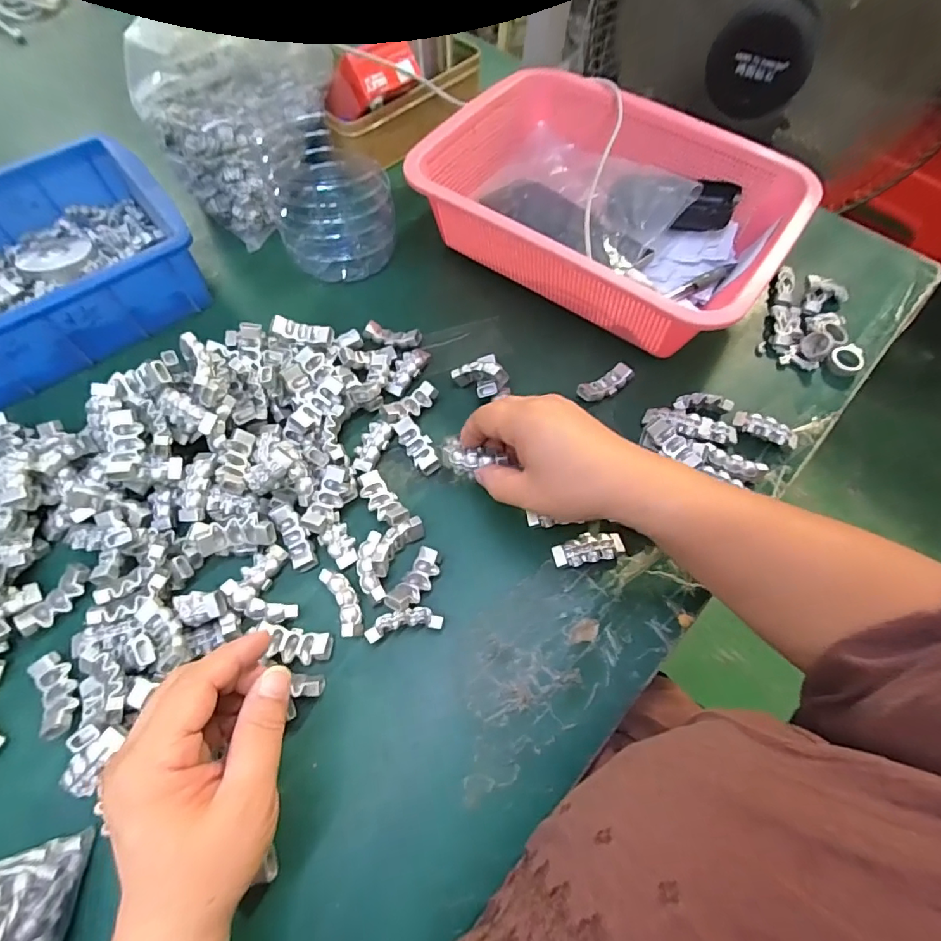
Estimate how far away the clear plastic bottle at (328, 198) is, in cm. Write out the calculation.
Opposite edges: (321, 113), (321, 281)
Real size ≈ 14.8 cm
Size in pixels = 281 - 113 = 168 px
Focal length ≈ 500 px
Distance from the camera = focal length · real size / size in pixels = 500 · 14.8 / 168 = 44.0 cm
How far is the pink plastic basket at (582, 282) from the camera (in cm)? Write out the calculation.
Opposite edges: (450, 117), (769, 285)
Real size ≈ 32.3 cm
Size in pixels = √((769 - 450)² + (285 - 117)²) = 361 px
Distance from the camera = focal length · real size / size in pixels = 500 · 32.3 / 361 = 44.7 cm
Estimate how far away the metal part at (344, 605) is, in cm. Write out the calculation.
Opposite edges: (325, 568), (352, 637)
Real size ≈ 4.8 cm
Size in pixels = √((352 - 325)² + (637 - 568)²) = 74 px
Distance from the camera = focal length · real size / size in pixels = 500 · 4.8 / 74 = 32.4 cm
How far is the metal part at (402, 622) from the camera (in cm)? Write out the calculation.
Opposite edges: (363, 633), (443, 617)
Real size ≈ 5.2 cm
Size in pixels = √((443 - 363)² + (633 - 617)²) = 82 px
Distance from the camera = focal length · real size / size in pixels = 500 · 5.2 / 82 = 31.7 cm
